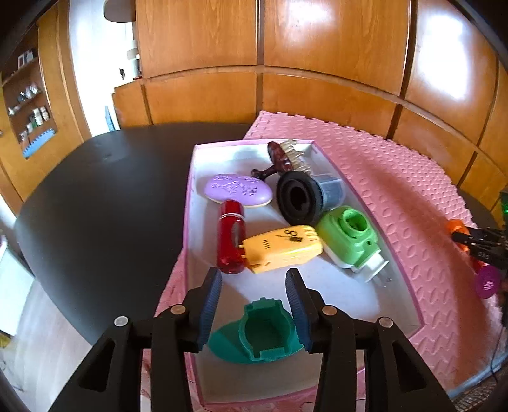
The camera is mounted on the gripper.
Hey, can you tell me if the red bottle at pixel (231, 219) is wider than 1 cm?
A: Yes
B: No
A
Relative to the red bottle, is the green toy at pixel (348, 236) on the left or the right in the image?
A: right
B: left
A
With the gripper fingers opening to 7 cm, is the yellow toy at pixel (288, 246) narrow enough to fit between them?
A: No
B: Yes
B
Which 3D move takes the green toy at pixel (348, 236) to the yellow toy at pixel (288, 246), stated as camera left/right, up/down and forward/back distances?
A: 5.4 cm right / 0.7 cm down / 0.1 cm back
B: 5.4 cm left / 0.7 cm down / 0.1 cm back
B
